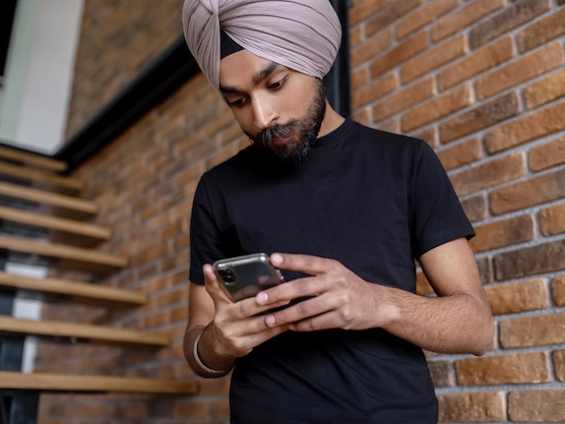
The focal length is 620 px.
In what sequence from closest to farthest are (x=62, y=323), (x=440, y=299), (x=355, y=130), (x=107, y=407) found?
1. (x=440, y=299)
2. (x=355, y=130)
3. (x=62, y=323)
4. (x=107, y=407)

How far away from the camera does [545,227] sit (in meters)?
1.27

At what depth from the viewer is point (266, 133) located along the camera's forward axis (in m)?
1.05

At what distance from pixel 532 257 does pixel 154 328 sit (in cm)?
160

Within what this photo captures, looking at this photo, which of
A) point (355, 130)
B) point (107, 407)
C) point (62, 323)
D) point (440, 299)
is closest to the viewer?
point (440, 299)

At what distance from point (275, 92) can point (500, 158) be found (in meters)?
0.61

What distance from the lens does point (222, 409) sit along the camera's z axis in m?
2.02

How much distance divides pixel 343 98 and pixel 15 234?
1.70 m

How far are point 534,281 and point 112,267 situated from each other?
1.98 meters

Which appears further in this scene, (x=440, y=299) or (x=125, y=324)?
(x=125, y=324)

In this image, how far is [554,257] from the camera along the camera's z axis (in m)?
1.24

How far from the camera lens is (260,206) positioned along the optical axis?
1.06 meters

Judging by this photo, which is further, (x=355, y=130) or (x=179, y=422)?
(x=179, y=422)

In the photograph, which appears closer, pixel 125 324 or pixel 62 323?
pixel 62 323

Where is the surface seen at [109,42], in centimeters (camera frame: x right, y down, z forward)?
(-102, -100, 364)

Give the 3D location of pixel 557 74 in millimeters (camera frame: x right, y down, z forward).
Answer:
(585, -292, 1308)

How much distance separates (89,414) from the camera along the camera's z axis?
107 inches

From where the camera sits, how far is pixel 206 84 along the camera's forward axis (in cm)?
249

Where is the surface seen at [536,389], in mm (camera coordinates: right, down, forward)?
(505, 354, 1225)

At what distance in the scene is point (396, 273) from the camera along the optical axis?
3.21ft

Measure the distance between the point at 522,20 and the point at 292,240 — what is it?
82cm

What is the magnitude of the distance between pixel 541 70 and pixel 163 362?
1678 mm

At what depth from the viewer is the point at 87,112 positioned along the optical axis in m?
3.67
